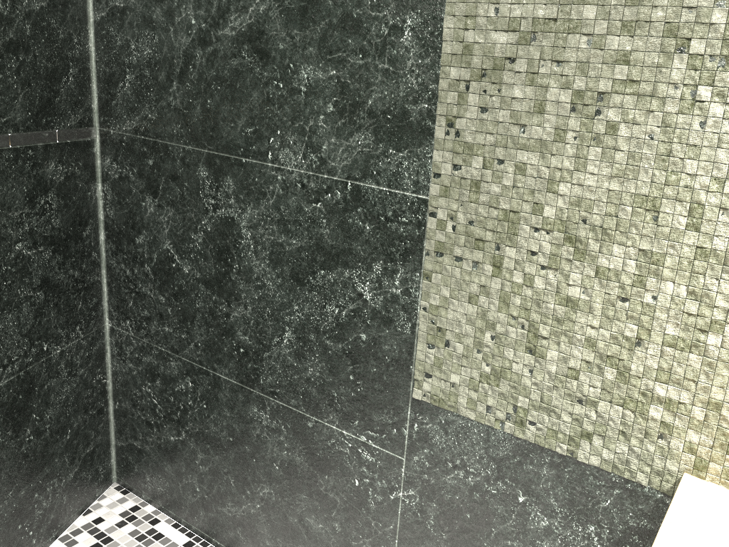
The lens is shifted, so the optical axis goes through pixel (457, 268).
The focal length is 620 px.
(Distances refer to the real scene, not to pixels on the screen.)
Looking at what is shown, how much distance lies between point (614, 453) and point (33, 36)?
149cm

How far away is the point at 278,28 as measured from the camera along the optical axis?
49.2 inches

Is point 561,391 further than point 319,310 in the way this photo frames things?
No

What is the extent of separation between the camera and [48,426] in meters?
1.58

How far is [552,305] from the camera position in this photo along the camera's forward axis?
105 centimetres

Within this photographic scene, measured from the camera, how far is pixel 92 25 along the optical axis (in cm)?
155

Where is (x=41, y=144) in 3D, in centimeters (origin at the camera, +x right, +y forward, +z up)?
(-96, 144, 29)

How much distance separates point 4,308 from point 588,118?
1.32 m

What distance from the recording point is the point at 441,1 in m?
1.05

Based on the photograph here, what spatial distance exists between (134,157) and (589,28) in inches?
47.1

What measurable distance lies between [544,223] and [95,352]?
1392 mm

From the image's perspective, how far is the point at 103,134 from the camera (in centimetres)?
162

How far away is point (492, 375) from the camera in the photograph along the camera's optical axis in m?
1.14

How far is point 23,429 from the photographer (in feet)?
4.89

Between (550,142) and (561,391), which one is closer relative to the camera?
(550,142)

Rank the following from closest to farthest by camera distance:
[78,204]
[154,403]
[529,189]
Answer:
[529,189] < [78,204] < [154,403]

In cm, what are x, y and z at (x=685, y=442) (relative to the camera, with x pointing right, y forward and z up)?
(36, 98, -27)

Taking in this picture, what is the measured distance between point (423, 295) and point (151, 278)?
85 cm

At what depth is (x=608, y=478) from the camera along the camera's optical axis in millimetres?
1061

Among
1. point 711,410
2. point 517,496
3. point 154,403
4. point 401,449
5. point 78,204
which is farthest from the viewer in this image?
point 154,403

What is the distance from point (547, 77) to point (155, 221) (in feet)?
3.59

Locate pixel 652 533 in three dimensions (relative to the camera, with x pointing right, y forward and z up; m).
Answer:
(0.32, 1.04, -0.44)

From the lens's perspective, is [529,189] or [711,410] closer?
[711,410]
